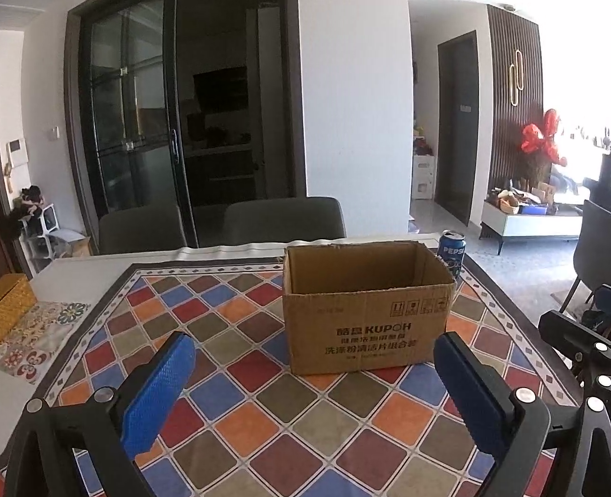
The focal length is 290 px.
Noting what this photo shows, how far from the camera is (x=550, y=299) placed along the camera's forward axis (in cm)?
149.3

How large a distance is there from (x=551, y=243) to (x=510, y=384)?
2.940 meters

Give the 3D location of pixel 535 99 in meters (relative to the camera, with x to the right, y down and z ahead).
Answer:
(2.120, -1.396, 1.800)

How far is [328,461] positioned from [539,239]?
2782mm

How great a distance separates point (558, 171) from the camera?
1.960 meters

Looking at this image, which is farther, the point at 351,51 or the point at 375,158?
the point at 375,158

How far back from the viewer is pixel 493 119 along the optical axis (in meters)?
1.970

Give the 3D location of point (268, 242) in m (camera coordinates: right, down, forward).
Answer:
(-0.111, -0.018, 0.862)

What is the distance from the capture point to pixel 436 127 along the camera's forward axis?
3.153 metres

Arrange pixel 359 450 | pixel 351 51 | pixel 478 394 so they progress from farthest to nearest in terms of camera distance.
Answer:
1. pixel 351 51
2. pixel 359 450
3. pixel 478 394

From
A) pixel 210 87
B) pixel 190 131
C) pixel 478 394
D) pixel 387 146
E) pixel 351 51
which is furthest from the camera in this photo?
pixel 190 131

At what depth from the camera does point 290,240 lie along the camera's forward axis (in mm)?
865

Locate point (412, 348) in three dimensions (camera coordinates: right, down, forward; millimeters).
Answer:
(153, 143, 381)

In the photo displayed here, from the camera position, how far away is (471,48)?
207.5cm

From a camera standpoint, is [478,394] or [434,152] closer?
[478,394]

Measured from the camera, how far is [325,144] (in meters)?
1.423

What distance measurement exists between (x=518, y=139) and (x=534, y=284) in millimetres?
1342

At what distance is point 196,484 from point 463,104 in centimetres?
360.7

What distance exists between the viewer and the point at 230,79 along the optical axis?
2.996m

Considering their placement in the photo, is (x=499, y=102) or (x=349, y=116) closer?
(x=349, y=116)

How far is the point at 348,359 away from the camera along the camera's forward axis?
386mm

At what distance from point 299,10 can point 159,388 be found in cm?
160.2

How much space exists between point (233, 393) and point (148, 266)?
52.9 centimetres
